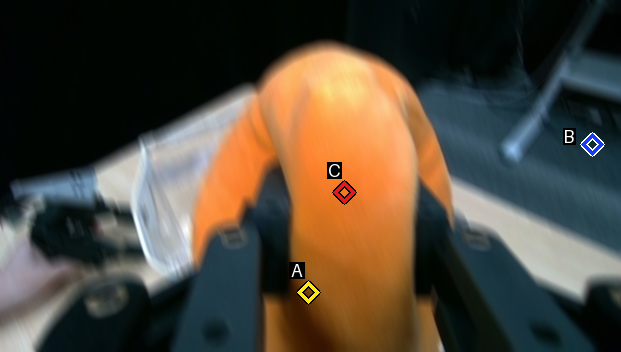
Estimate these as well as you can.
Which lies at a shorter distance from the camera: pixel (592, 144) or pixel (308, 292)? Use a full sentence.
Of pixel (592, 144) and pixel (308, 292), the camera is closer to pixel (308, 292).
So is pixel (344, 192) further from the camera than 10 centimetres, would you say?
no
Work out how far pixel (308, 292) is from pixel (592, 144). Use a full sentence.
The distance of pixel (308, 292) from pixel (592, 144) is about 194.6 centimetres.
